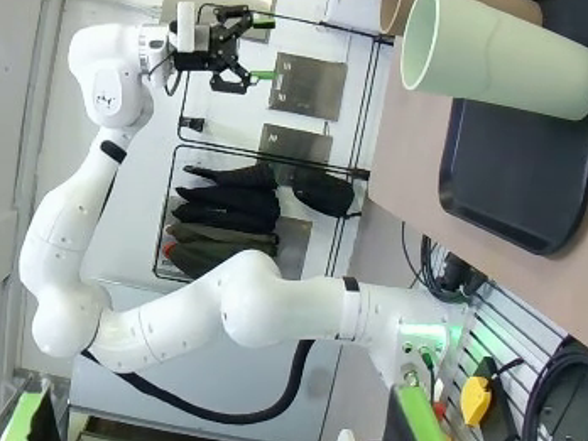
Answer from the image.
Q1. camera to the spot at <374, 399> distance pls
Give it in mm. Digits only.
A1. 3604

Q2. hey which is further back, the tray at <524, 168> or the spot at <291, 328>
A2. spot at <291, 328>

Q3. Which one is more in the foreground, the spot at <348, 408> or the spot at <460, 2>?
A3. spot at <460, 2>

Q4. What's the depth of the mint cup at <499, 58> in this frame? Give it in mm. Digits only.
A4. 445

